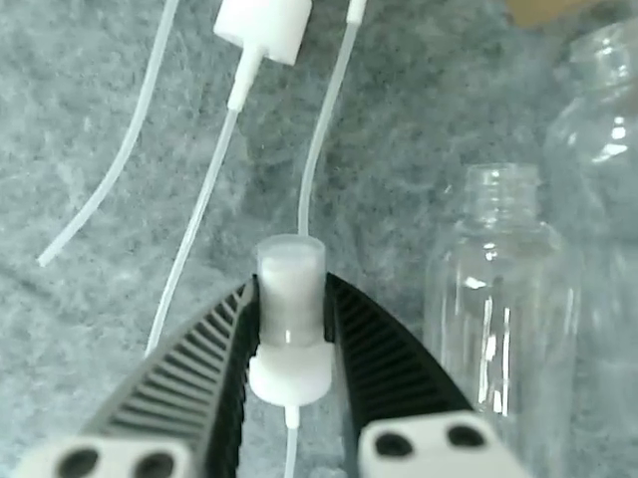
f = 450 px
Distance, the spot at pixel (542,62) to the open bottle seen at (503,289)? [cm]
6.9
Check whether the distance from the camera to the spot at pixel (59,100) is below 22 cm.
Yes.
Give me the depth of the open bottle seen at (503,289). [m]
0.145
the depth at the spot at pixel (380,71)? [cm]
13.2
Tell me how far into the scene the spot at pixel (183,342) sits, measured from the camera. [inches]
4.0
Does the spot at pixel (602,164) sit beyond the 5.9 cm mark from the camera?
Yes.
